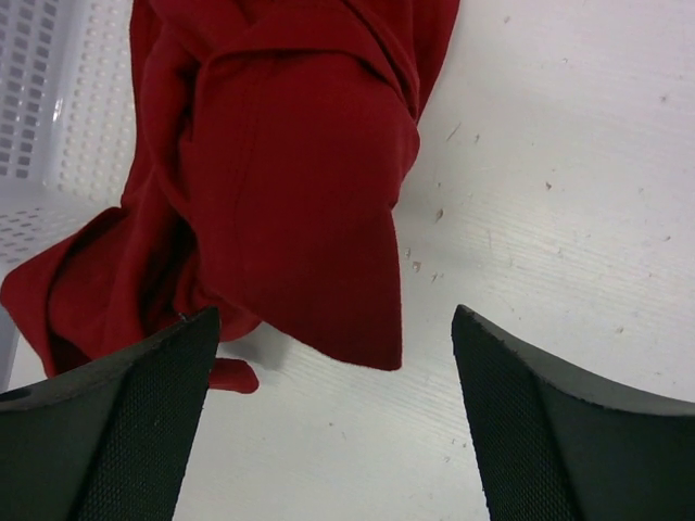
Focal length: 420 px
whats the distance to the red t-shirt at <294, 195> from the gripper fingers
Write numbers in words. Five centimetres
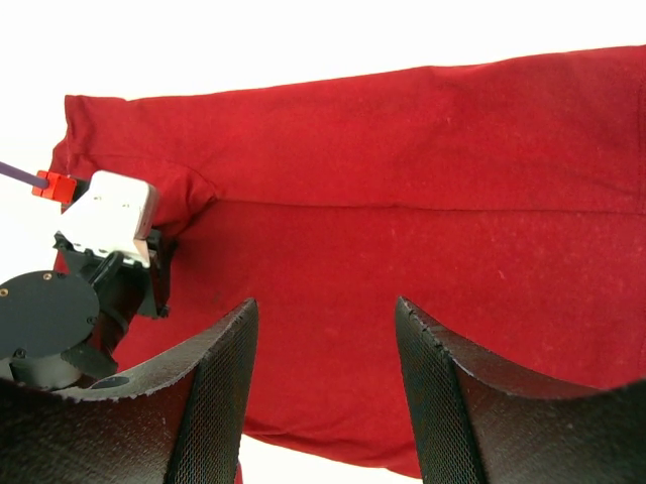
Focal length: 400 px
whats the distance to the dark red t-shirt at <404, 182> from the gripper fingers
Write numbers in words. Twenty-two centimetres
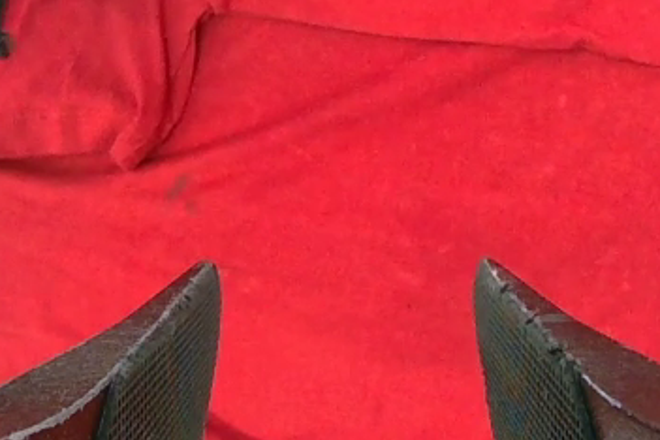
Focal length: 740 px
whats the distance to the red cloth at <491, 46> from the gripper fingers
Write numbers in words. Twenty-one centimetres
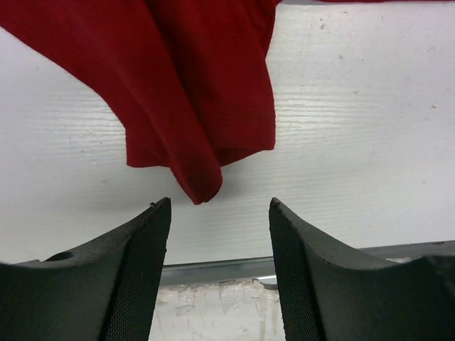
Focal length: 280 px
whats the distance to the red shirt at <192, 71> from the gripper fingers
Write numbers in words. Eight centimetres
